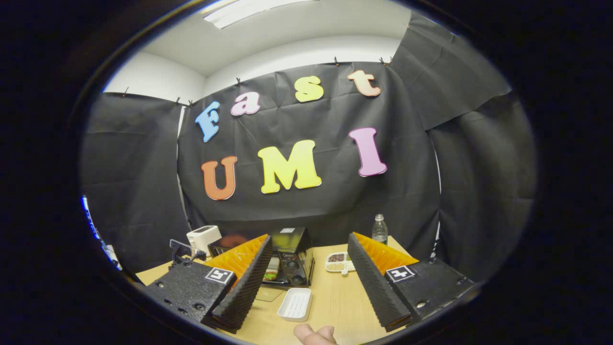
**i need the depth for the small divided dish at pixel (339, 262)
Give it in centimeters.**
52.8 cm.

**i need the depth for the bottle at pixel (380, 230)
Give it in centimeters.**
49.0 cm.

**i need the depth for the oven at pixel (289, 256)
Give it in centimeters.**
38.7 cm.

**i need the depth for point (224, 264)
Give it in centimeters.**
8.0 cm.

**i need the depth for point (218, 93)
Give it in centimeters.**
93.9 cm.

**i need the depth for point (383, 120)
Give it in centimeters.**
79.5 cm.

